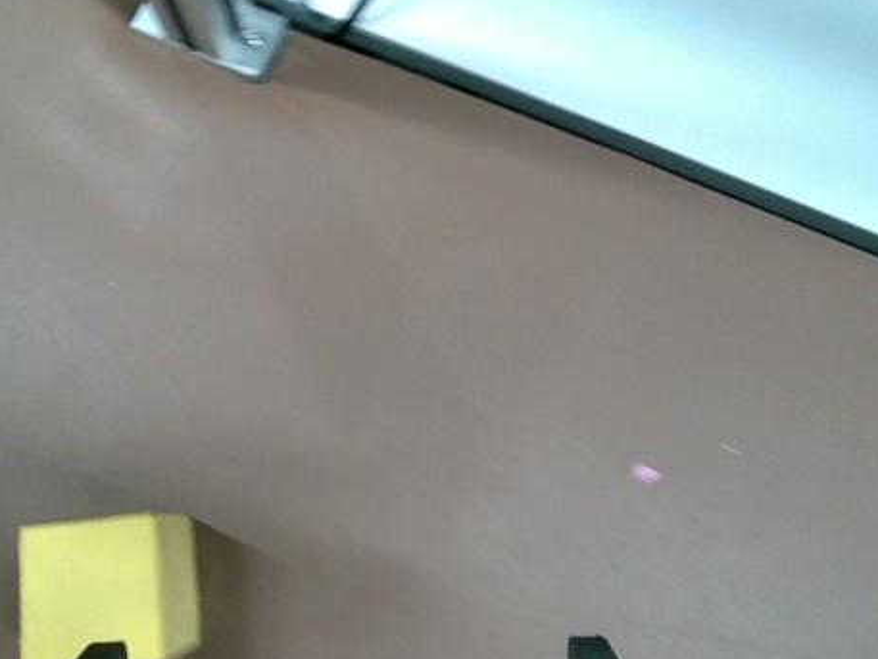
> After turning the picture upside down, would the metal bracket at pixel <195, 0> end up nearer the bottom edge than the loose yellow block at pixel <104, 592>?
Yes
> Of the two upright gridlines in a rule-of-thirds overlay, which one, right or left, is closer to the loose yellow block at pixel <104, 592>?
Left
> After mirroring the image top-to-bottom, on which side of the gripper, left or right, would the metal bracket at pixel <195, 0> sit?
Left
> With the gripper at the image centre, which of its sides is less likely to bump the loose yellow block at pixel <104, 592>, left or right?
Right
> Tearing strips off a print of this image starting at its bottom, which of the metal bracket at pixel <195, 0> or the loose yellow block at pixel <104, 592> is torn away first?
The loose yellow block
